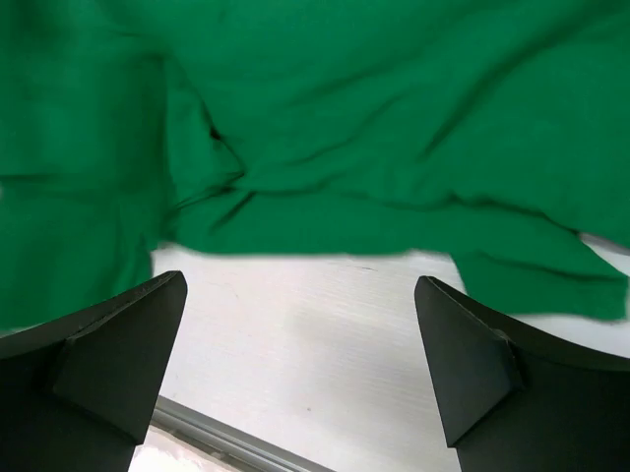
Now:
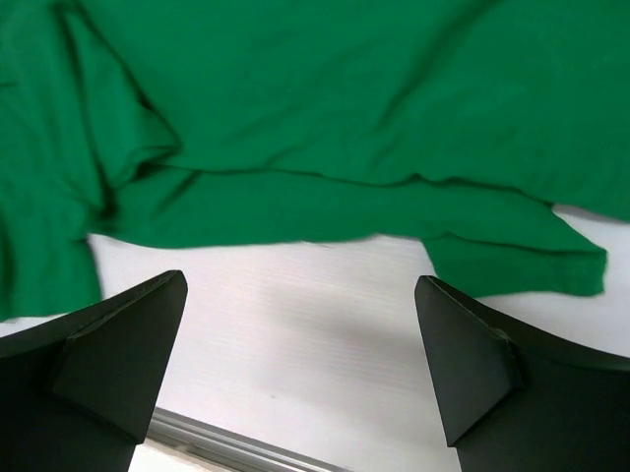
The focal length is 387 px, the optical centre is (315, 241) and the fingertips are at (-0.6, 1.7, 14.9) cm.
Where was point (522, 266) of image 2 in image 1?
[549, 289]
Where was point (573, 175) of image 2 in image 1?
[598, 206]
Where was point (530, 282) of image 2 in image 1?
[557, 304]
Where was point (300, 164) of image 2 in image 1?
[350, 186]
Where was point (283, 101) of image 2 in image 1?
[337, 133]
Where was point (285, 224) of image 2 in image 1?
[330, 238]
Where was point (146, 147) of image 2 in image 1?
[216, 171]
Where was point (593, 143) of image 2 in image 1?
[617, 176]
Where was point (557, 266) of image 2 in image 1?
[582, 291]
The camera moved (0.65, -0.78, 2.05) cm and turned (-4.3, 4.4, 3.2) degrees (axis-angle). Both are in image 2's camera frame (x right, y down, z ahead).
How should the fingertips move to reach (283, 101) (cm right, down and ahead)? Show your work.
In image 1: (337, 133)
Lens distortion: small, but the point shifts too little to triangulate reliably
Depth by eye ≈ 23.4 cm
Right of the camera = (x - centre x) × depth / focal length = (283 - 315) × 23.4 / 387 = -1.9 cm
Down from the camera = (y - centre y) × depth / focal length = (101 - 241) × 23.4 / 387 = -8.5 cm
Offset = (right, down, depth) - fingertips = (-1.9, -8.5, 23.4) - (-0.6, 1.7, 14.9) = (-1.3, -10.2, 8.5) cm
Between the fingers? no
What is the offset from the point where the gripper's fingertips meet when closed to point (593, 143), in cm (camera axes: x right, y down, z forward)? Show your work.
In image 1: (617, 176)
Lens distortion: too large to triangulate
Depth by eye ≈ 18.1 cm
Right of the camera ≈ 13.2 cm
Down from the camera ≈ -4.7 cm
Offset = (right, down, depth) - fingertips = (13.2, -4.7, 18.1) - (-0.6, 1.7, 14.9) = (13.8, -6.4, 3.2) cm
Between the fingers? no
